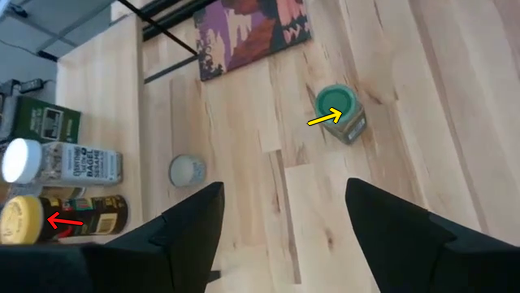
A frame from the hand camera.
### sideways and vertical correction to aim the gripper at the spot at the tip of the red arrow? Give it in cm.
left by 21.2 cm, then down by 9.1 cm

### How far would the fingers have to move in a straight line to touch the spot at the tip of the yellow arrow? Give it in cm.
18.8 cm

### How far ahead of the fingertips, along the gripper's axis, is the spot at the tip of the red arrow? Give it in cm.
11.2 cm

